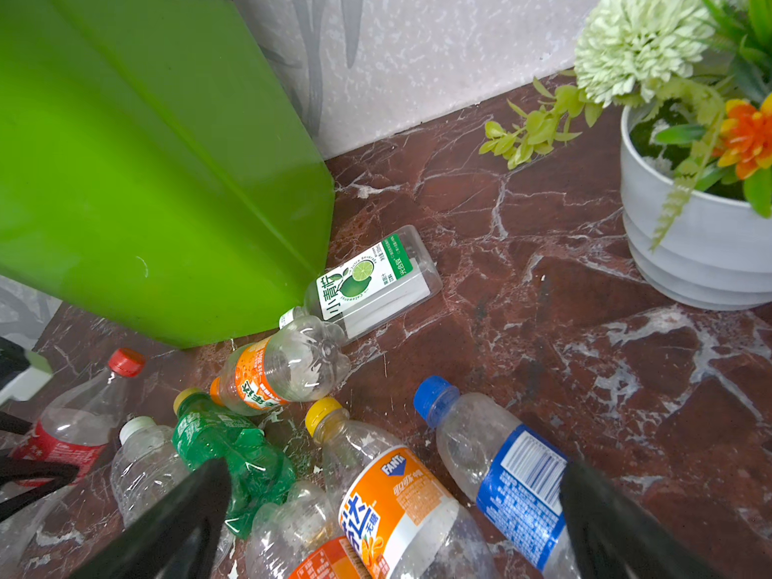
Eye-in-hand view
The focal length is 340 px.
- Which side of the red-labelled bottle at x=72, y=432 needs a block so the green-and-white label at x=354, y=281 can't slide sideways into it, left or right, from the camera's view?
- Right.
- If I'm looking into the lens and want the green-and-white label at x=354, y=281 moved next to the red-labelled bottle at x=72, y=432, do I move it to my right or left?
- Right.
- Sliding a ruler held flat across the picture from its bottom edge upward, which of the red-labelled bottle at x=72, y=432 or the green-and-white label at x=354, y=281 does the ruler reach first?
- The red-labelled bottle.
